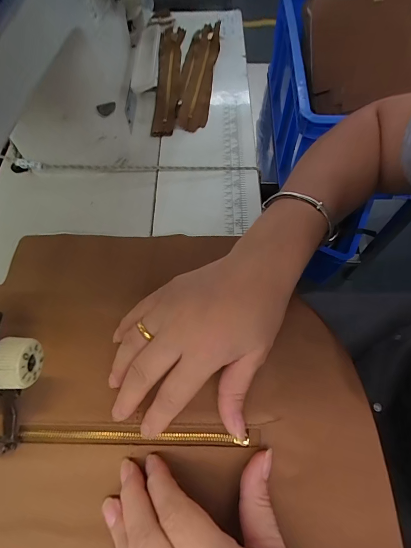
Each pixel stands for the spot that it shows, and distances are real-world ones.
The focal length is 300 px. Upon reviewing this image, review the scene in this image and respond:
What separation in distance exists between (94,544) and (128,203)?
10.87 inches

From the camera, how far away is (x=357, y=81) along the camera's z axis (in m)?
0.581

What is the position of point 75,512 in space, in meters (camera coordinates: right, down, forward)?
(-0.086, 0.158, 0.202)

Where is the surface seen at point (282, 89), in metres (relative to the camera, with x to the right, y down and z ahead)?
(0.168, -0.402, 0.661)

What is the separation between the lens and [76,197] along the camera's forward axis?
0.324 m

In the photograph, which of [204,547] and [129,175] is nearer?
[204,547]

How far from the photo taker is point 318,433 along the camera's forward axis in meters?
0.219

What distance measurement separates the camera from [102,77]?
275 millimetres

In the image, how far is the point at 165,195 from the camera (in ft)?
1.048

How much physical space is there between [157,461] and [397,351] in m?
0.313

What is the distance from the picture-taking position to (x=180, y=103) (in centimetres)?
37.6

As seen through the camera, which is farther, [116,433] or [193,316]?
[116,433]

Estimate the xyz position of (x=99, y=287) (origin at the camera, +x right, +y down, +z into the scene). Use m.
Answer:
(-0.094, 0.012, 0.269)

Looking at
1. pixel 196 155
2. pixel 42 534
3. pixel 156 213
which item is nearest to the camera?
pixel 42 534

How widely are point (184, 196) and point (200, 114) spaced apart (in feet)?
0.423

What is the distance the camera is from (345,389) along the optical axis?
235mm

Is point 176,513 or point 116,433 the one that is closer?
point 176,513

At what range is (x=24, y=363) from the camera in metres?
0.121

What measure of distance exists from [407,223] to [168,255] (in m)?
0.794

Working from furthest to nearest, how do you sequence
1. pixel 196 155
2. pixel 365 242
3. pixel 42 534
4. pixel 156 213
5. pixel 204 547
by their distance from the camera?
pixel 365 242 > pixel 196 155 > pixel 156 213 > pixel 42 534 > pixel 204 547

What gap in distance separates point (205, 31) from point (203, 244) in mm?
361

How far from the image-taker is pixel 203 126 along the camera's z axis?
0.369 meters

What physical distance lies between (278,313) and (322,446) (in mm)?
100
